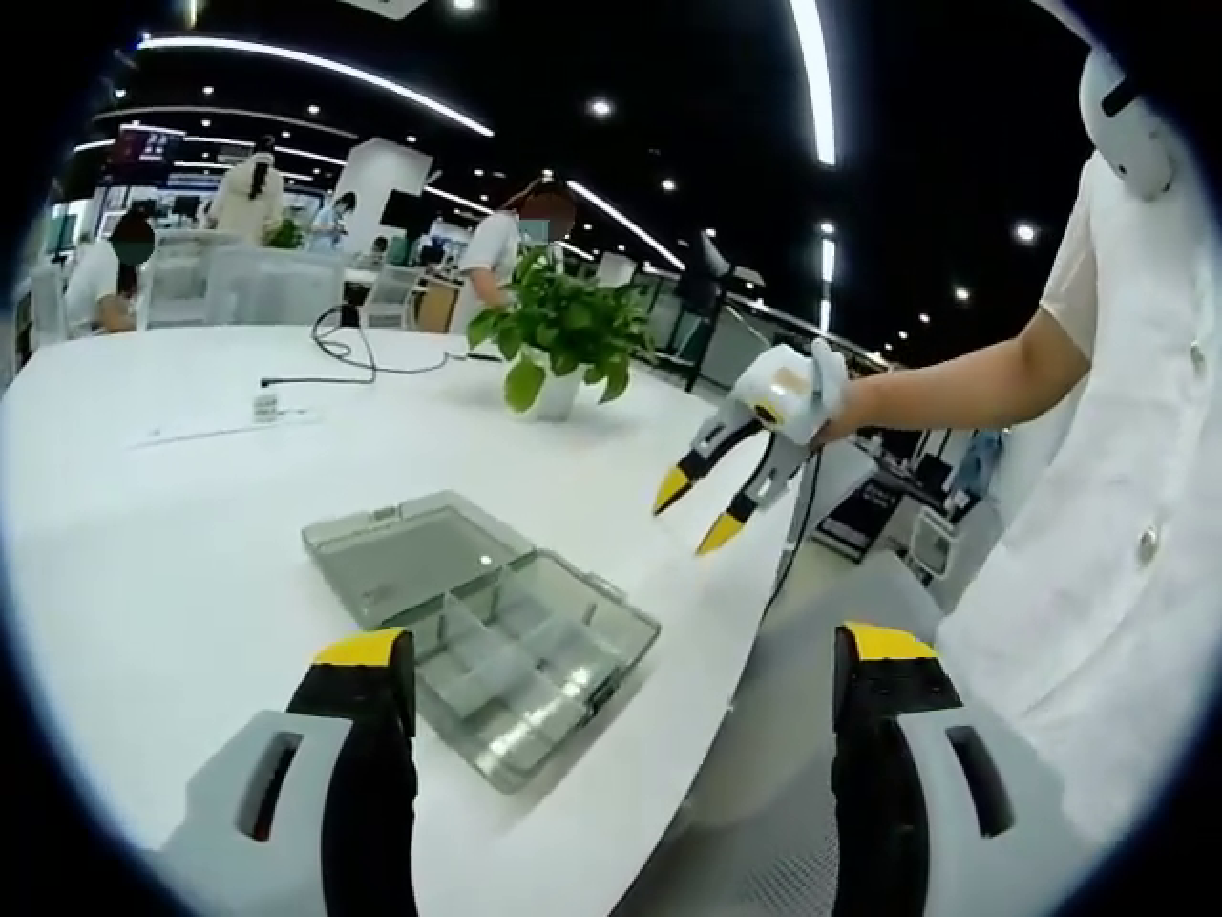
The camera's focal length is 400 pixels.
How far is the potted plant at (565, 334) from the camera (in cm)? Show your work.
Real size ≈ 27.0 cm
Opposite edges: (509, 404), (603, 288)
Size in the image = sqrt((603 - 509)^2 + (404 - 288)^2) = 149 px
Depth = focal length * real size / size in the image = 400 * 27.0 / 149 = 72.5 cm
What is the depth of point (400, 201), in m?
2.800
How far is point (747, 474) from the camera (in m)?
0.951
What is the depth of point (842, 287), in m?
4.482
